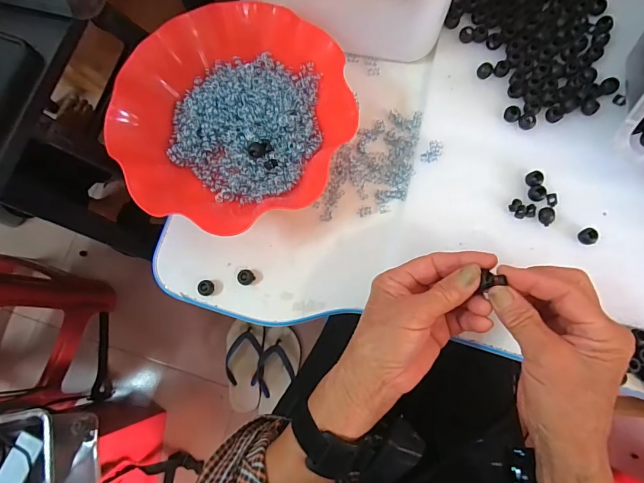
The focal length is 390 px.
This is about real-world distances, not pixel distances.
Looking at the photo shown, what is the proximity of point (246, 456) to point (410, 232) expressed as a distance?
0.822ft

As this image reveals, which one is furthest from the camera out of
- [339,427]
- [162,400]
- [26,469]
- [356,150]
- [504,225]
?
[162,400]

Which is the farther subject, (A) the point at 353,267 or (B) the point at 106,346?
(B) the point at 106,346

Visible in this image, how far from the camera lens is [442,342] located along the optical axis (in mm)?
318

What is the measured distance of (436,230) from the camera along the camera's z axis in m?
0.38

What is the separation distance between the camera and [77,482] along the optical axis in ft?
2.14

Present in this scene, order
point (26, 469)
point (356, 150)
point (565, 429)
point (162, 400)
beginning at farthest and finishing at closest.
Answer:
1. point (162, 400)
2. point (26, 469)
3. point (356, 150)
4. point (565, 429)

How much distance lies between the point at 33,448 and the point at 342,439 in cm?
59.3

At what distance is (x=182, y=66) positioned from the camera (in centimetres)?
41.3

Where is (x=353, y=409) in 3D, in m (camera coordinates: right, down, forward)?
(0.024, 0.127, 0.287)

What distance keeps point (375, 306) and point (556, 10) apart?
0.37m

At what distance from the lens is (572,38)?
0.40m

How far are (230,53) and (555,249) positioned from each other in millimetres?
376

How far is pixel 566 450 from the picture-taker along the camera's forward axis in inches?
9.60

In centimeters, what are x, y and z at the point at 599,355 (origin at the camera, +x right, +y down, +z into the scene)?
(17.8, 7.3, 24.4)

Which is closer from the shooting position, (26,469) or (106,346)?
(26,469)

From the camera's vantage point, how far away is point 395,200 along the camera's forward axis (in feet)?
1.28

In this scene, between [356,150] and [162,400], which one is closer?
[356,150]

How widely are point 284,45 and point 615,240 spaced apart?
0.37 metres

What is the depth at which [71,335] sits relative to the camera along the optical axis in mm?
953

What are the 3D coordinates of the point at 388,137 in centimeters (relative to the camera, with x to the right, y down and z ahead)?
(6.9, -10.8, 41.0)

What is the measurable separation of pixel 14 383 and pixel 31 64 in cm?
106.9

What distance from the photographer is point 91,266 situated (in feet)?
3.56
